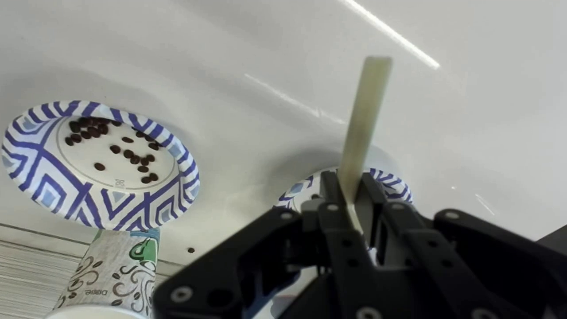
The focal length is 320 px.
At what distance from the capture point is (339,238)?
0.327 ft

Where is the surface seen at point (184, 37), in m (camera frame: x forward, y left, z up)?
(0.236, 0.074, 0.090)

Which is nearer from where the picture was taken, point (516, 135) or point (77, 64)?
point (77, 64)

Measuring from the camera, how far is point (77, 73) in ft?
0.820

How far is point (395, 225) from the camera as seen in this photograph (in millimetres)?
115

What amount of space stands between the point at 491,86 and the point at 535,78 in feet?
0.121

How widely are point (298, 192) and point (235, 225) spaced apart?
0.121 metres

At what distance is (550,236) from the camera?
465 millimetres

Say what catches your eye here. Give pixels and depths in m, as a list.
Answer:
- pale wooden spoon (365,110): 0.139 m

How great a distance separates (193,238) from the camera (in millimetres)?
404

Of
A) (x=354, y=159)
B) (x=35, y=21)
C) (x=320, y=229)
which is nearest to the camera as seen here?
(x=320, y=229)

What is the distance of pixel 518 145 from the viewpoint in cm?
33.4

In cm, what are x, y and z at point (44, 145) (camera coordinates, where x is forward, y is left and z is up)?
(27.3, 20.2, 1.3)

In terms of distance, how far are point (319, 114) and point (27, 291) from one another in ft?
1.250

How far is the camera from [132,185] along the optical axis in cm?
32.5

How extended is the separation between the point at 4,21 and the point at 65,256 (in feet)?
0.962

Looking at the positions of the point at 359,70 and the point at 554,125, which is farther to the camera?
the point at 554,125

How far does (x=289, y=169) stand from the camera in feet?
1.096
